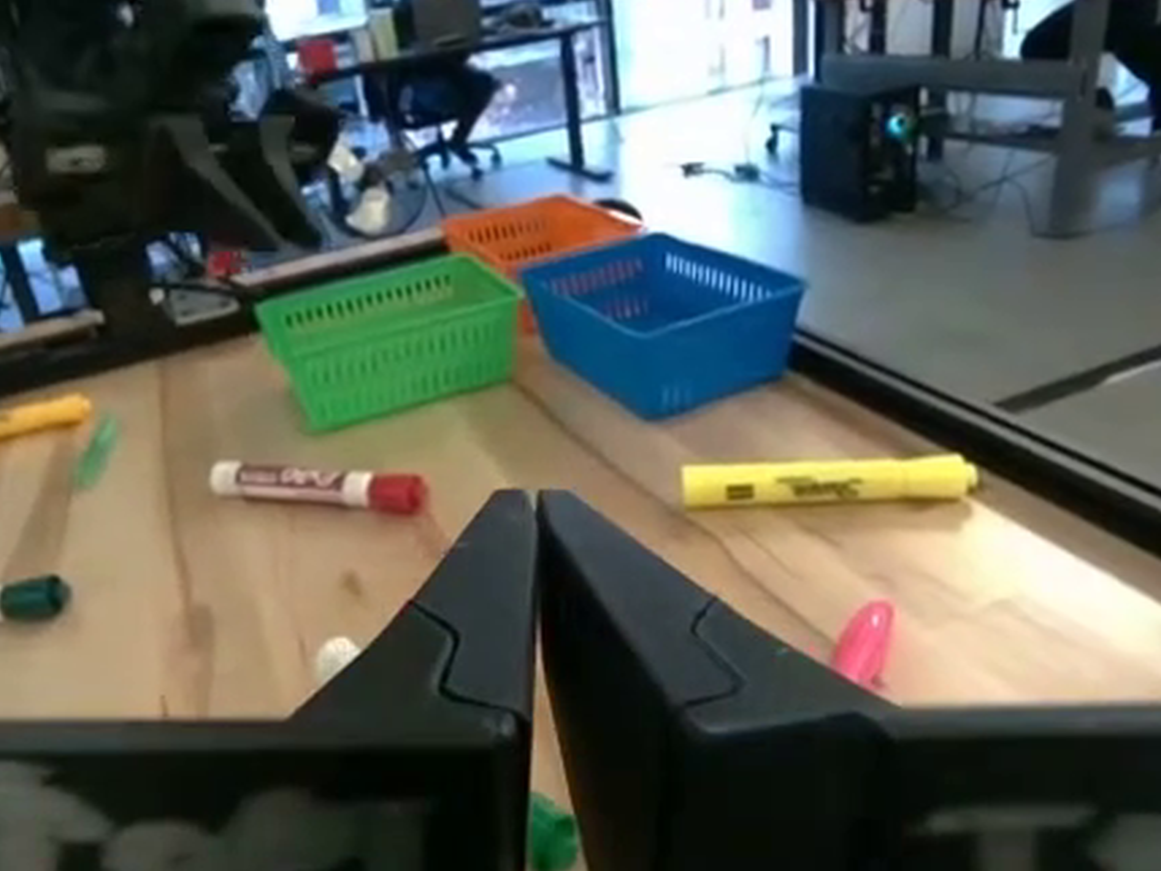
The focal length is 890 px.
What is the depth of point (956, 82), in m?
3.046
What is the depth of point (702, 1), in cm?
446.3
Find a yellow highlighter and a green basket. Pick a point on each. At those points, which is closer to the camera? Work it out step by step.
Yellow highlighter: pixel (935, 477), depth ≈ 36.8 cm
Green basket: pixel (393, 339), depth ≈ 50.8 cm
Comparison: 36.8 < 50.8
Closer to the camera: yellow highlighter
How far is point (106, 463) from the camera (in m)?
0.530
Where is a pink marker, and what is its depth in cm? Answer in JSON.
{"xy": [861, 647], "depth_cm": 29.7}
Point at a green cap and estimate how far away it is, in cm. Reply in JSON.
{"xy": [550, 820], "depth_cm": 24.5}
